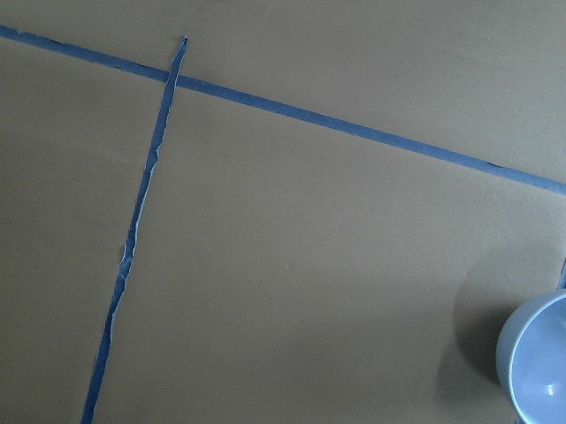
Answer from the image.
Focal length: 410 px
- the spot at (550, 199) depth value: 38.4 cm
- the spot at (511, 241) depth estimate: 38.3 cm
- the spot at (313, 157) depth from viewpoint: 36.8 cm
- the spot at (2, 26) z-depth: 34.6 cm
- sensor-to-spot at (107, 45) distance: 35.2 cm
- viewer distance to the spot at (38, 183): 35.4 cm
